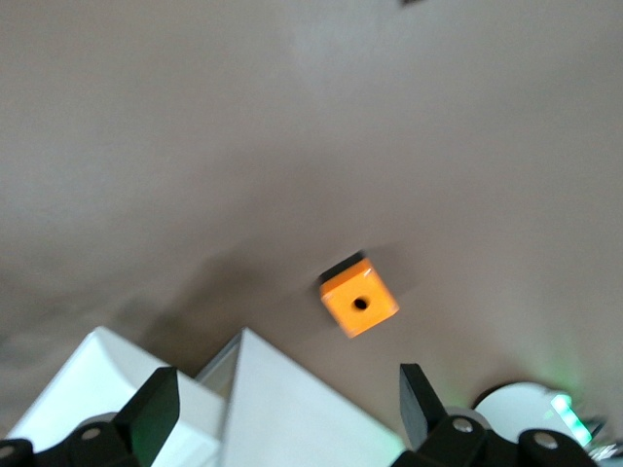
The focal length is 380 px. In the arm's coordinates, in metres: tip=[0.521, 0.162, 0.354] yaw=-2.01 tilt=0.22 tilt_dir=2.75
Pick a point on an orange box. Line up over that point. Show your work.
Orange box: at (355, 296)
Going straight down, the gripper lands at: (299, 190)
Error right in the image ≈ 0.071 m
Error up in the image ≈ -0.128 m
Image right, in the arm's axes = (cos(yaw), sin(yaw)) = (cos(-2.01), sin(-2.01)) = (-0.425, -0.905)
Image up, in the arm's axes = (-sin(yaw), cos(yaw)) = (0.905, -0.425)
Move = error right * image right + error up * image up = 0.071 * (-0.425, -0.905) + (-0.128) * (0.905, -0.425) = (-0.146, -0.010) m
Target = tip + move = (0.521, 0.162) + (-0.146, -0.010) = (0.375, 0.152) m
Length of the move = sqrt((-0.146)^2 + (-0.010)^2) = 0.146 m
Lined up before the move (within 0.02 m)? 0.146 >= 0.02, so no
